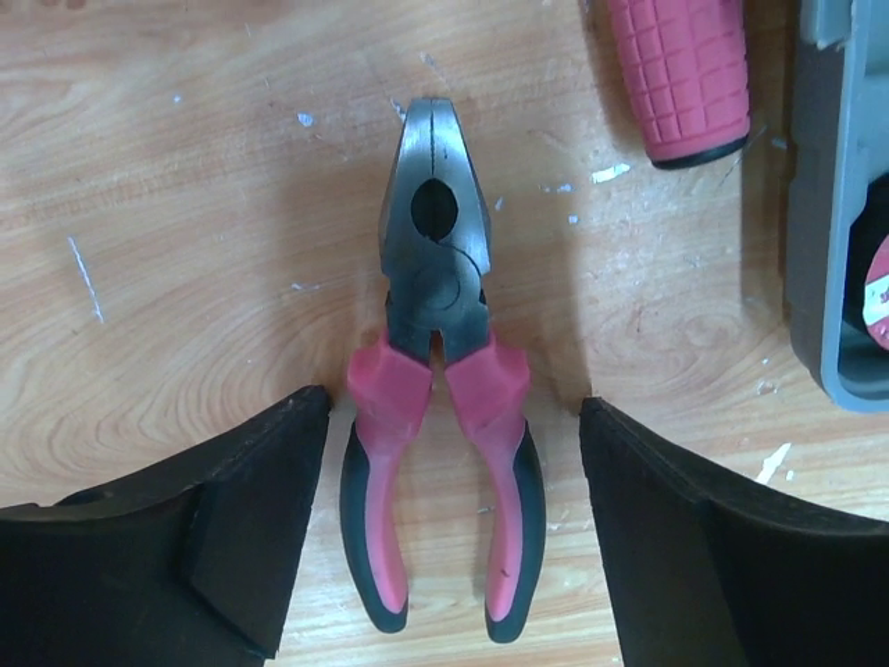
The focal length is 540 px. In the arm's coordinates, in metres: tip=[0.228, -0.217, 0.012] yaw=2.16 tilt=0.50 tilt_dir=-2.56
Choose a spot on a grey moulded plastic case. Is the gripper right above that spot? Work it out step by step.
Grey moulded plastic case: pixel (841, 68)
Spot straight below the gripper: (450, 402)
Gap right in the picture ≈ 0.068 m
Gap up in the picture ≈ 0.083 m
Picture right, in the arm's axes = (cos(yaw), sin(yaw)) = (cos(2.16), sin(2.16)) = (-0.556, 0.831)
Picture up, in the arm's axes = (-sin(yaw), cos(yaw)) = (-0.831, -0.556)
Move = gap right × picture right + gap up × picture up = 0.068 × (-0.556, 0.831) + 0.083 × (-0.831, -0.556) = (-0.107, 0.010) m
Target = tip + move = (0.228, -0.217) + (-0.107, 0.010) = (0.121, -0.207) m
Distance to move = √((-0.107)² + 0.010²) = 0.107 m
Lined up (within 0.02 m)? 0.107 ≥ 0.02, so no
